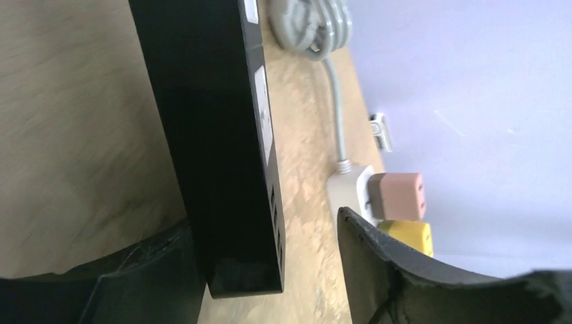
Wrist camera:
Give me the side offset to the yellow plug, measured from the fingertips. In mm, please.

Estimate: 119 mm right.

